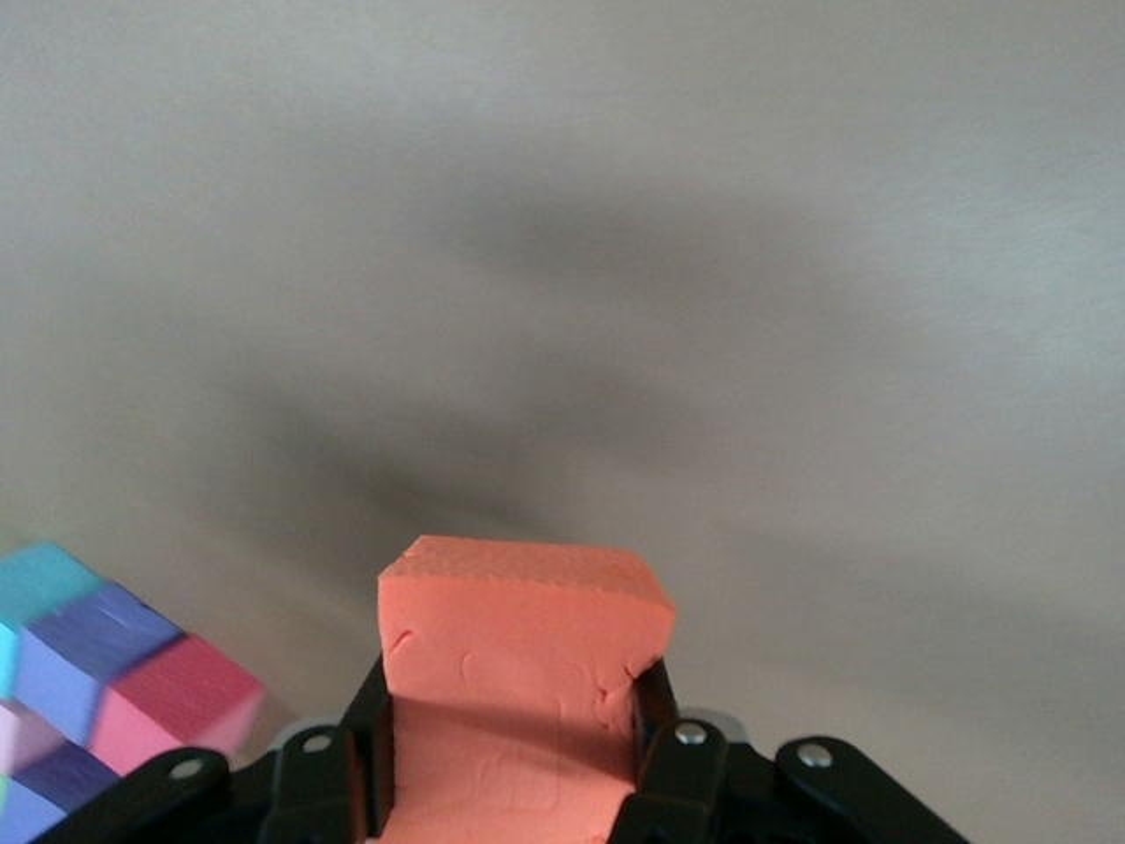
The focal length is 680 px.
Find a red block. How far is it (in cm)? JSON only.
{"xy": [188, 695], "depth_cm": 40.2}
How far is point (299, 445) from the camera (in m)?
0.372
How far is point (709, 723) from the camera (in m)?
0.117
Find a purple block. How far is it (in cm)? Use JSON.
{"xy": [102, 633], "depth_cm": 41.5}
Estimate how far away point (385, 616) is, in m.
0.132
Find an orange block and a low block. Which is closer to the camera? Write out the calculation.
Orange block: at (517, 642), depth ≈ 13.2 cm
Low block: at (41, 575), depth ≈ 43.9 cm
Compare the depths: 13.2 < 43.9
Closer: orange block
